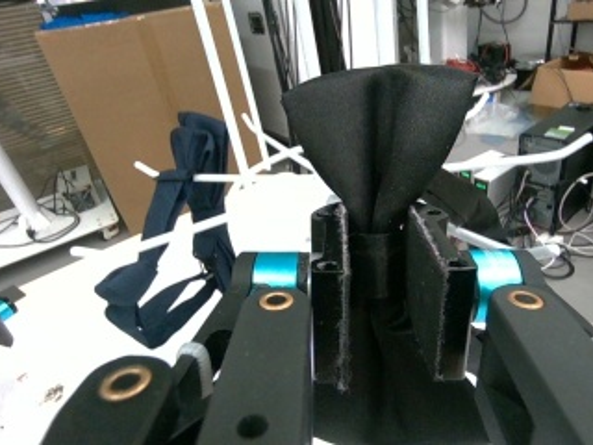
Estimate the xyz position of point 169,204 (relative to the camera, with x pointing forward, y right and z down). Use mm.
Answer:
(201, -61, -8)

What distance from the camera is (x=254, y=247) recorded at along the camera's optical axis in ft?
1.729

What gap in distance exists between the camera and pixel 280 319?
0.064 m

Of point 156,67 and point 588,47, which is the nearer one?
point 156,67

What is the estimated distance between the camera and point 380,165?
9.1cm

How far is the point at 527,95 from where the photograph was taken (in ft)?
8.452

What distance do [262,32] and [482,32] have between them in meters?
1.877

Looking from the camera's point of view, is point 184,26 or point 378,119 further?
point 184,26

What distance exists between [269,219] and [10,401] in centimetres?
33.9

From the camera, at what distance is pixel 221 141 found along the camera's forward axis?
0.207 m

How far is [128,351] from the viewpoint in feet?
1.357

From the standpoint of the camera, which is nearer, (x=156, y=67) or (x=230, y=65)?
(x=156, y=67)

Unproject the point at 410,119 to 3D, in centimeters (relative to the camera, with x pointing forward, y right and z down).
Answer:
(8.7, 2.5, -2.3)

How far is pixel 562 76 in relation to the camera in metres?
2.071

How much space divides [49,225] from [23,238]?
13.0 cm

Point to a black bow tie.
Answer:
[384,139]

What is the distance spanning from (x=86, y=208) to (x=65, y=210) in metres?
0.112

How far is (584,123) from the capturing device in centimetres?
130.2
